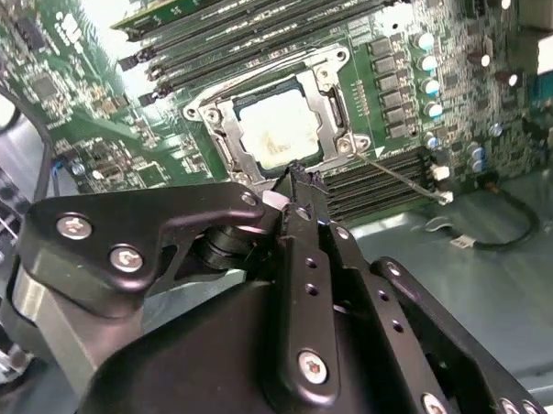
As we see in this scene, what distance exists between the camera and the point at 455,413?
66 millimetres

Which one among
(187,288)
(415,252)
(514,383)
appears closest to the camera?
(514,383)

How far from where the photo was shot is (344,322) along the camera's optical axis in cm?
8.8

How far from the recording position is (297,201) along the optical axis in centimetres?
13.4

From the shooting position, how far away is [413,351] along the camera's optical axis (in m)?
0.077

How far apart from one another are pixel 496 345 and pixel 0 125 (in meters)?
0.315

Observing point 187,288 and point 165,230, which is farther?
point 187,288

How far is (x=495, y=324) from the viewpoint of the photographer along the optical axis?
17.8cm

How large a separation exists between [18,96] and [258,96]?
143 mm

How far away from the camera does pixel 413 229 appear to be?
0.254 m

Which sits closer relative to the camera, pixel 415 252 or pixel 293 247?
pixel 293 247

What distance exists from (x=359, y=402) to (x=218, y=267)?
0.055 metres

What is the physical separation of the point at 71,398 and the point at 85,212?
0.719ft

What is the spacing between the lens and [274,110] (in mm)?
214

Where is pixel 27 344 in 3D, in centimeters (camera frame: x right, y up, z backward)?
(-5.5, -3.0, -7.8)

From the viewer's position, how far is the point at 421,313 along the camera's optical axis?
10.2cm

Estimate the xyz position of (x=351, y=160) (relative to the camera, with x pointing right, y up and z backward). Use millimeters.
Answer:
(49, 30, -240)

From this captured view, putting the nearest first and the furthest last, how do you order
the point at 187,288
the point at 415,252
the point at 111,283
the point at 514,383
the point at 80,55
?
1. the point at 111,283
2. the point at 514,383
3. the point at 80,55
4. the point at 415,252
5. the point at 187,288

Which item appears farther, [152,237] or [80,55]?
[80,55]

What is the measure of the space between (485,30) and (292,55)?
4.24 inches

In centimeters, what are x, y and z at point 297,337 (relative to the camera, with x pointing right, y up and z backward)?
(0.4, -2.4, -6.7)

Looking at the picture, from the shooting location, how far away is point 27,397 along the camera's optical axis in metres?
0.244

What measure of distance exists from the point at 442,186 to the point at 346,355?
0.185m
